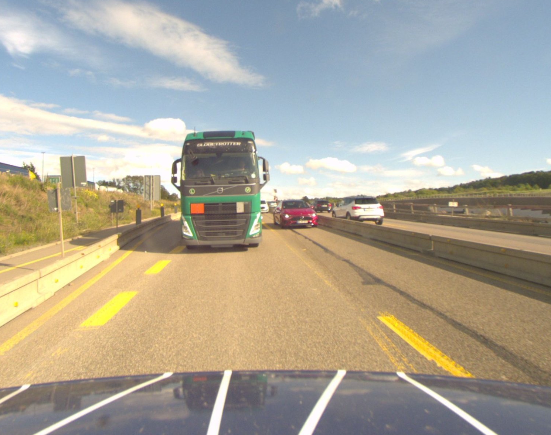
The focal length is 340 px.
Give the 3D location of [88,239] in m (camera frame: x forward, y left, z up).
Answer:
(14.38, 8.62, -1.02)

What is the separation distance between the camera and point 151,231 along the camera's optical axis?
1815 centimetres

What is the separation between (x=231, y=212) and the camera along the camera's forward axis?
10133mm

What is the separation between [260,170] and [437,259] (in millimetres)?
5281

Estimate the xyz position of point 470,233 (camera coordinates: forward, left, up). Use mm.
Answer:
(15680, -8094, -653)

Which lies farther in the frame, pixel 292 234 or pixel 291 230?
pixel 291 230

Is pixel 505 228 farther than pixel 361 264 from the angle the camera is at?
Yes

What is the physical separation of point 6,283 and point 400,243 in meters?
10.2

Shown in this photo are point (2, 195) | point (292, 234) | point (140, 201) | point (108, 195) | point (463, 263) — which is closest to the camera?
point (463, 263)

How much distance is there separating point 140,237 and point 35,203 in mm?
10543

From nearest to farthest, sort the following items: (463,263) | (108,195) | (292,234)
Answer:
(463,263)
(292,234)
(108,195)

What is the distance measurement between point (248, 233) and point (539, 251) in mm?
8060

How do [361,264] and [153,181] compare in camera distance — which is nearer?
[361,264]

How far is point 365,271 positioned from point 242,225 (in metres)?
3.97

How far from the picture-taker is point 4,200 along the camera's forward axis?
17.3 meters

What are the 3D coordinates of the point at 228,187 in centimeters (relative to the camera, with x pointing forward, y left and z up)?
(1004, 149, 93)

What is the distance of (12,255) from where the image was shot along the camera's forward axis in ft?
30.3

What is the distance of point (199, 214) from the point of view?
9384mm

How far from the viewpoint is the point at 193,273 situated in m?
7.70

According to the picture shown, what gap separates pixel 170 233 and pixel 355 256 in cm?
1046

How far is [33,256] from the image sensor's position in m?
9.73

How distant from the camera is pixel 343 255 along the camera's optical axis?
383 inches

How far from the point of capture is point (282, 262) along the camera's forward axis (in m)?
8.92
